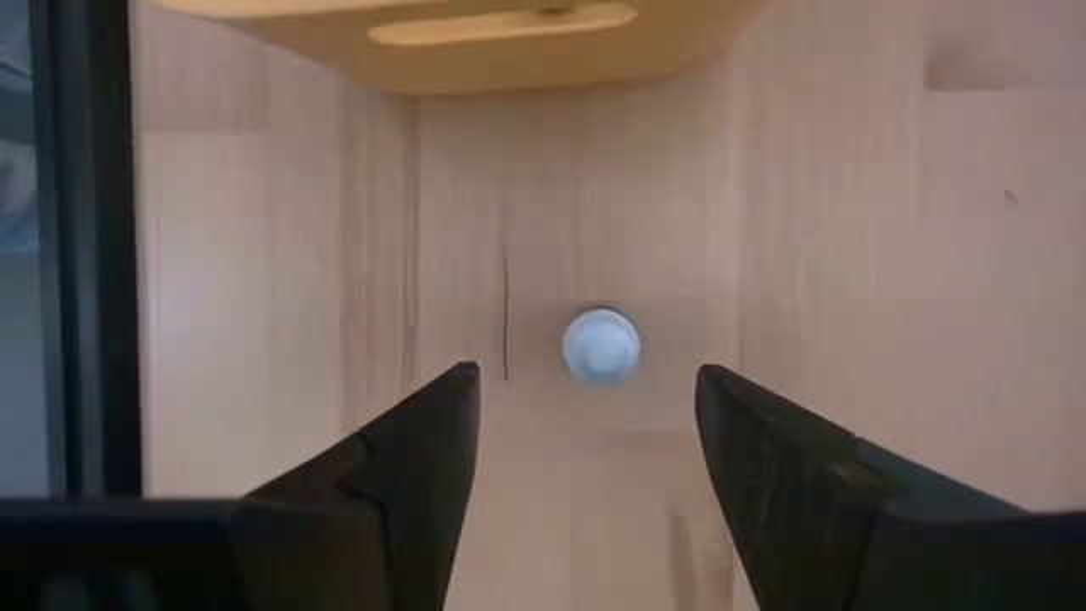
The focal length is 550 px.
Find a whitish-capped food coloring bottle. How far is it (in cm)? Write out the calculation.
Position in the image: (601, 345)
Opposite edges: (562, 346), (640, 346)
Span in the image = 640 - 562 = 78 px
Physical span ≈ 1.8 cm
Depth = focal length * physical span / span in the image = 550 * 1.8 / 78 = 12.7 cm
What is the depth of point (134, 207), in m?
0.171
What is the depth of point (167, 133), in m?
0.168
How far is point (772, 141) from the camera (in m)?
0.151
